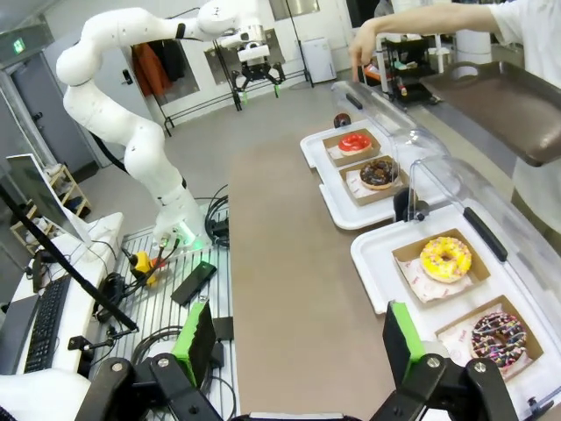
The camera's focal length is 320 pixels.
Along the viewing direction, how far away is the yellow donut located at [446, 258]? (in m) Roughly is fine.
0.52 metres

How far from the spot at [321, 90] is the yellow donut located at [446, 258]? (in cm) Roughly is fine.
352 centimetres

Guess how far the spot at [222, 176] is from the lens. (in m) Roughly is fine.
2.68 metres

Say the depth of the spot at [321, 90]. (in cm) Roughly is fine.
364 centimetres

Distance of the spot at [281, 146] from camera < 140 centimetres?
yes

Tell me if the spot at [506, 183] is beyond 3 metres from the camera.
no

